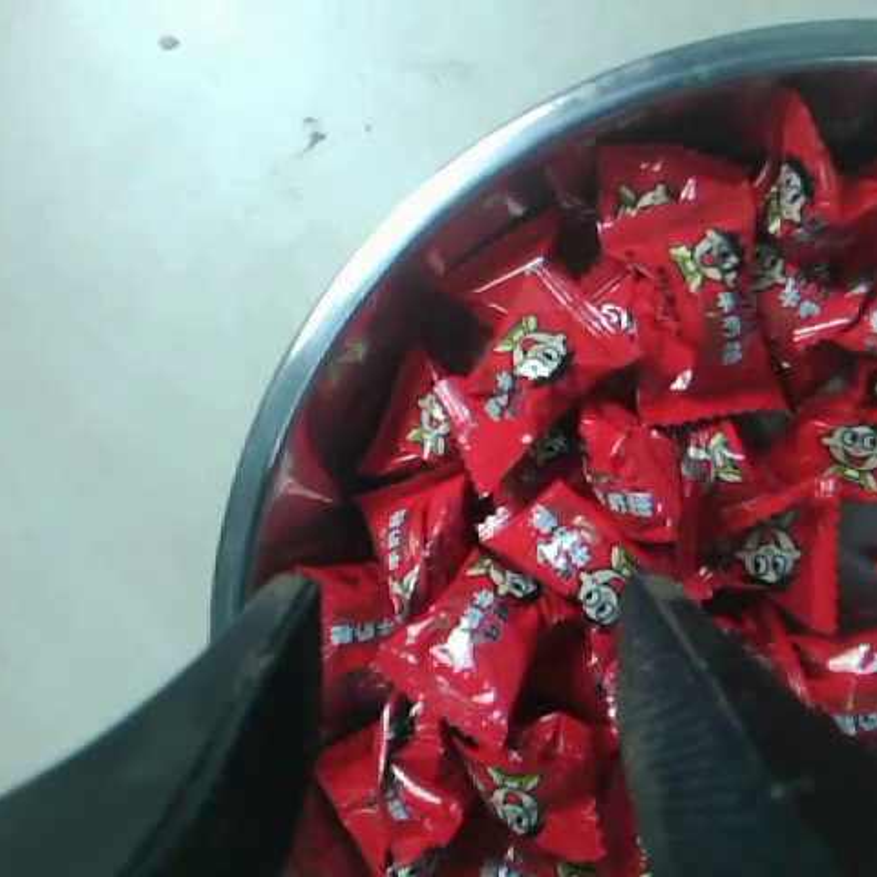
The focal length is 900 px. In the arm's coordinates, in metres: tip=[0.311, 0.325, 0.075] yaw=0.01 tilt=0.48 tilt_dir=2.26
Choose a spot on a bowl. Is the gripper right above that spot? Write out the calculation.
Bowl: pixel (863, 73)
Where the gripper would land: (564, 565)
Offset right in the picture ≈ 0.053 m
Offset up in the picture ≈ 0.092 m
Picture right, in the arm's axes = (cos(yaw), sin(yaw)) = (cos(0.01), sin(0.01)) = (1.000, 0.010)
Picture up, in the arm's axes = (-sin(yaw), cos(yaw)) = (-0.010, 1.000)
Move = offset right × picture right + offset up × picture up = 0.053 × (1.000, 0.010) + 0.092 × (-0.010, 1.000) = (0.052, 0.093) m
New position = tip + move = (0.311, 0.325) + (0.052, 0.093) = (0.363, 0.418) m
Length of the move = √(0.052² + 0.093²) = 0.107 m
Lined up (within 0.02 m)? 0.107 ≥ 0.02, so no
